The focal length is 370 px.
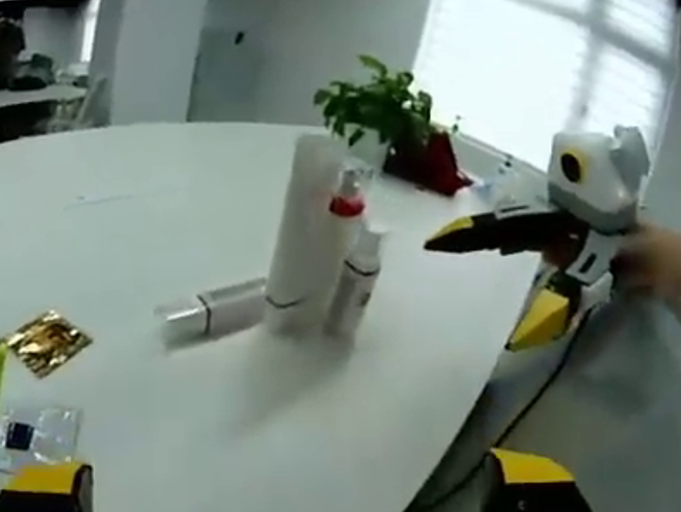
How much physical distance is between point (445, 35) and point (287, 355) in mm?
2719

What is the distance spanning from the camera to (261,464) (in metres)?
0.222

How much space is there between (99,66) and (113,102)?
44.7 cm

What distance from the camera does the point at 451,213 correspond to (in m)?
0.972

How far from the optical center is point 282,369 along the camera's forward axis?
12.21 inches

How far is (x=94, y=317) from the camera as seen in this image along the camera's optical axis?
0.286 metres

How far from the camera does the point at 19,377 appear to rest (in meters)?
0.196

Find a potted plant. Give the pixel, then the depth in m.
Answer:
(386, 111), 1.010 m

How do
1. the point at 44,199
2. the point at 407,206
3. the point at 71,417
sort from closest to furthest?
the point at 71,417 < the point at 44,199 < the point at 407,206

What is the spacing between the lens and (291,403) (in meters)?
0.278

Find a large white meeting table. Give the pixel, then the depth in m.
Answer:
[68, 224], 0.410 m

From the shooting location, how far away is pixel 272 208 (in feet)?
2.069

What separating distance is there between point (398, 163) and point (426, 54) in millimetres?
1743

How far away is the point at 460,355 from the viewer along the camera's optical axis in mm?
405

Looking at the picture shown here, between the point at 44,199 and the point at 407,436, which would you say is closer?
the point at 407,436

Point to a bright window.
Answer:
(536, 33)

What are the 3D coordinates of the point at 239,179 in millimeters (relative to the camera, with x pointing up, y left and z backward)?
(163, 206, -734)

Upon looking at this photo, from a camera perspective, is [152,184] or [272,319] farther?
[152,184]

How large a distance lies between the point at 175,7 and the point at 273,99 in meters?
1.241

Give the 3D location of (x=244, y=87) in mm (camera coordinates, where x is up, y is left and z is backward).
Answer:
(1667, 872, -3236)
